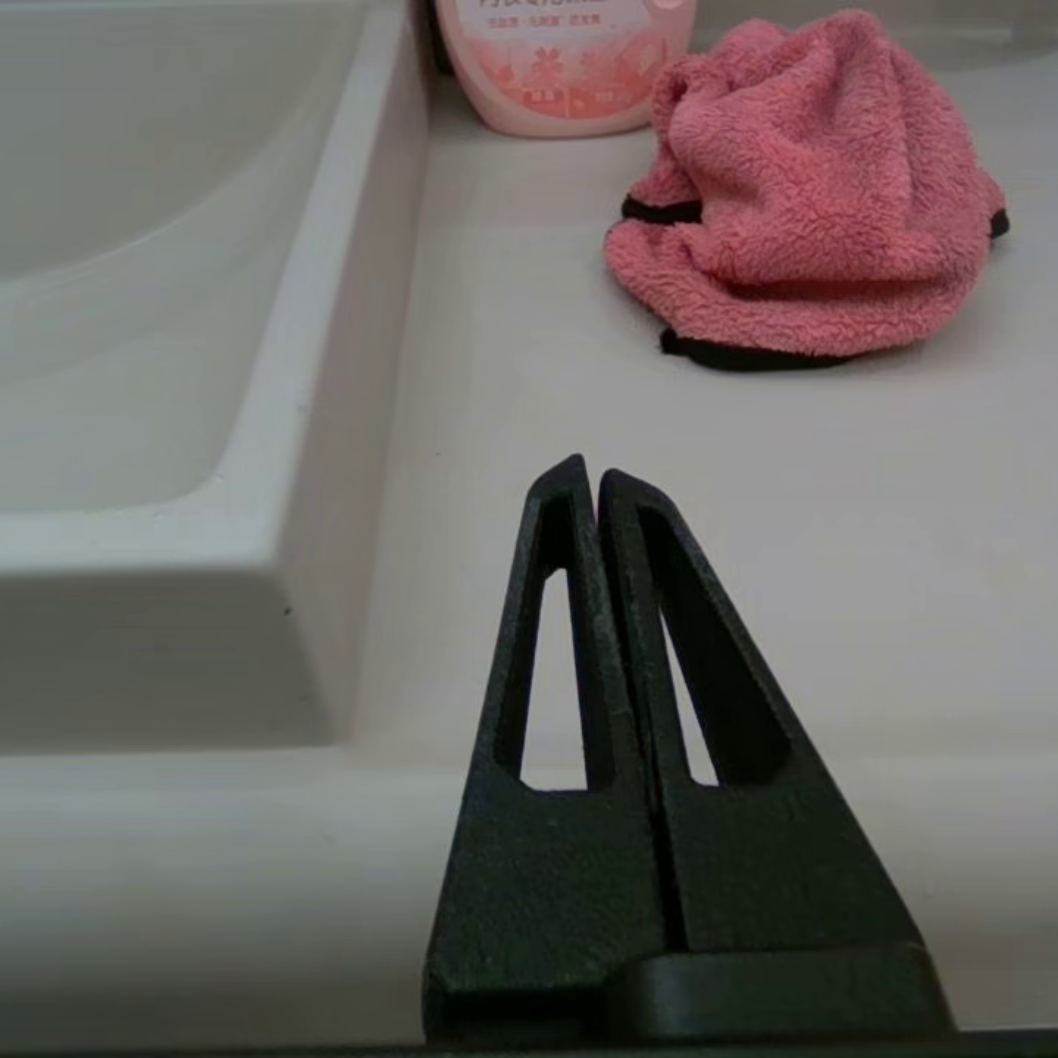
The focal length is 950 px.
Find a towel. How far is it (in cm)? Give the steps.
Pixel: (810, 190)
Opposite edges: (633, 297), (956, 110)
Span in pixels = √((956 - 633)² + (297 - 110)²) = 373 px
True span ≈ 12.0 cm
Depth = focal length × true span / span in pixels = 950 × 12.0 / 373 = 30.6 cm
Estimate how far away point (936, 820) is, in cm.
19.4
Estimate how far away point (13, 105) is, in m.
0.389
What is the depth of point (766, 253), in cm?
28.4
